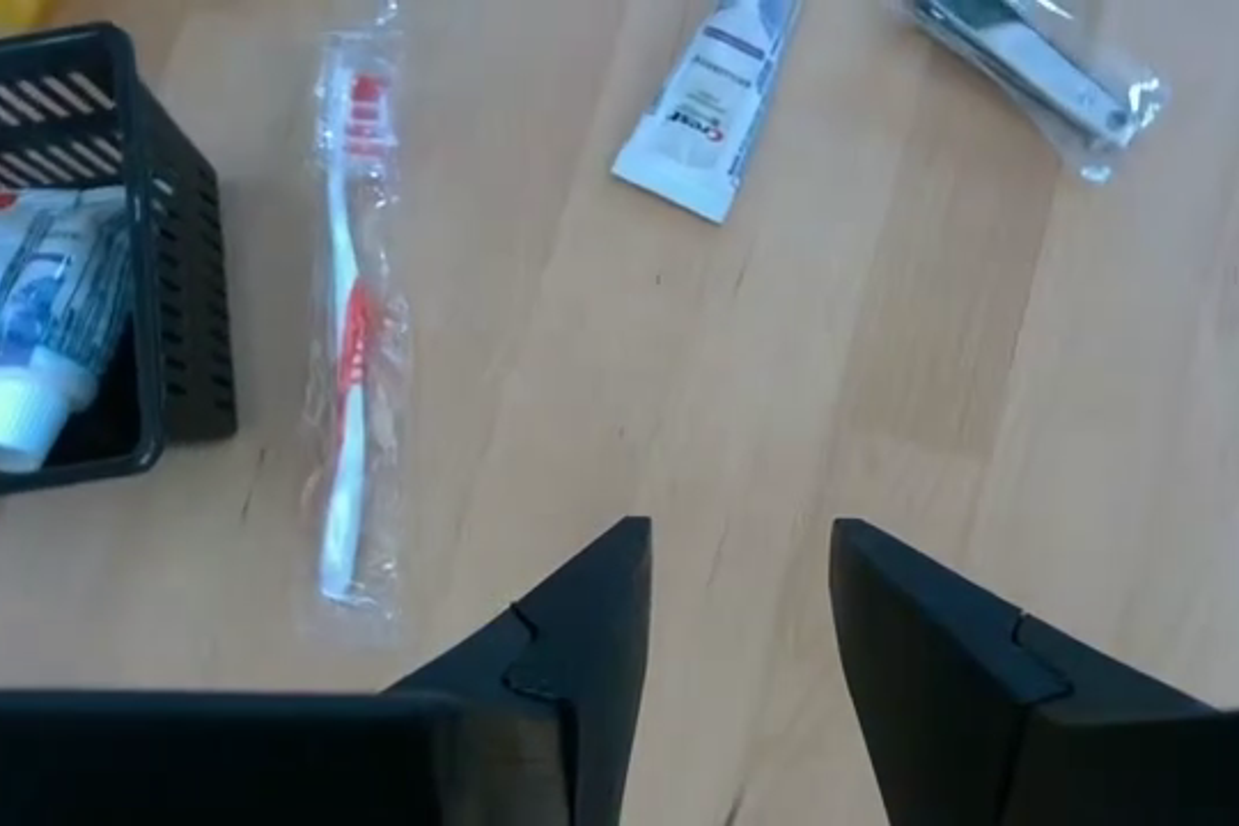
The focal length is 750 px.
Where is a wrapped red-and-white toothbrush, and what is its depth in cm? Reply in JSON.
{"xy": [354, 345], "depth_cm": 22.1}
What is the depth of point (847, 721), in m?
0.207
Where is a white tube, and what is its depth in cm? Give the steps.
Pixel: (710, 104)
Edge pixels: (671, 73), (763, 115)
Span in the image = √((763 − 671)² + (115 − 73)²) = 101 px
True span ≈ 3.0 cm
Distance from the camera = focal length × true span ÷ span in the image = 750 × 3.0 ÷ 101 = 22.3 cm
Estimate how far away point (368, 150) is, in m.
0.227
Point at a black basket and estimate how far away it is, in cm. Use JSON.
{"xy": [67, 253], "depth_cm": 20.0}
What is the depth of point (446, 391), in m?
0.222
